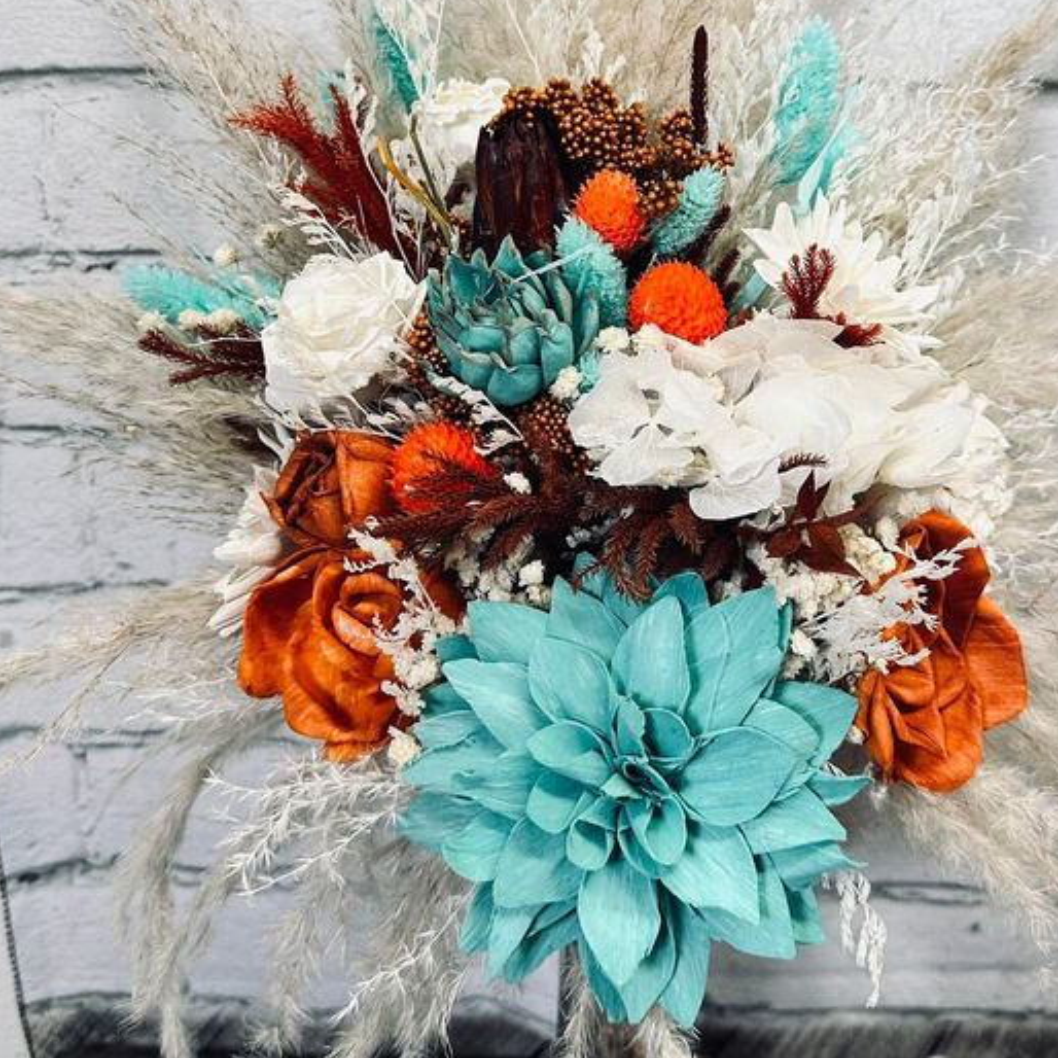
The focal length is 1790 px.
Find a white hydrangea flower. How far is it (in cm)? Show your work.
Position in the image: (781, 418)
Endpoints: (575, 410), (995, 427)
Size in pixels = sqrt((995 - 575)^2 + (427 - 410)^2) = 420 px
Real size ≈ 12.0 cm
Depth = focal length * real size / size in pixels = 1790 * 12.0 / 420 = 51.1 cm
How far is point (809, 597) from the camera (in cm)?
52.2
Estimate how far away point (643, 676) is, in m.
0.508
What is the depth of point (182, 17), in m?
0.619
